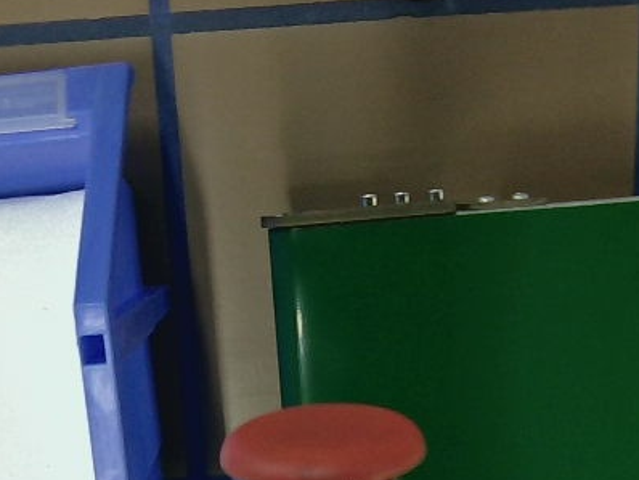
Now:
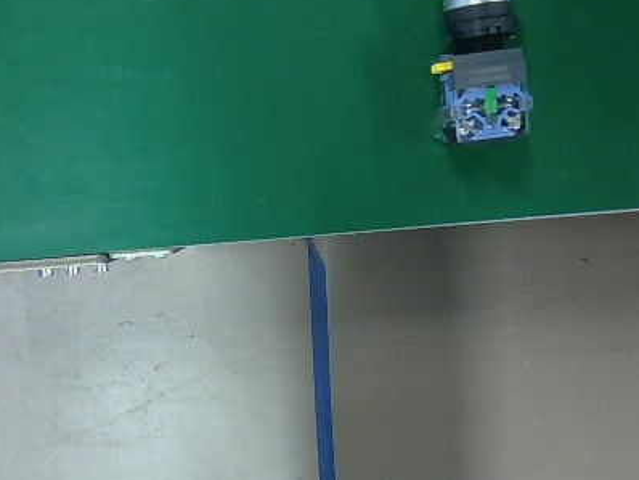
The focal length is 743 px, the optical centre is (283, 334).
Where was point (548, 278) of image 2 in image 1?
out of view
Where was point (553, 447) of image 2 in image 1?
out of view
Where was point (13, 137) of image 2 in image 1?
hidden
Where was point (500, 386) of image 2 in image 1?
out of view
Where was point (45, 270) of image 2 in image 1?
out of view
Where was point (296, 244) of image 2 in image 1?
hidden
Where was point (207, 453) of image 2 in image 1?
out of view
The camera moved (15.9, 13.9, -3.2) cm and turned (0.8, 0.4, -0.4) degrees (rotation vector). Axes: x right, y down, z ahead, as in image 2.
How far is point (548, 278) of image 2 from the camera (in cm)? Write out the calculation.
Match in image 1: out of view, so can't triangulate
Estimated depth ~ 44.5 cm
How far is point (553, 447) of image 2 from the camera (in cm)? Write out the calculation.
Match in image 1: out of view, so can't triangulate
Estimated depth ~ 46.5 cm
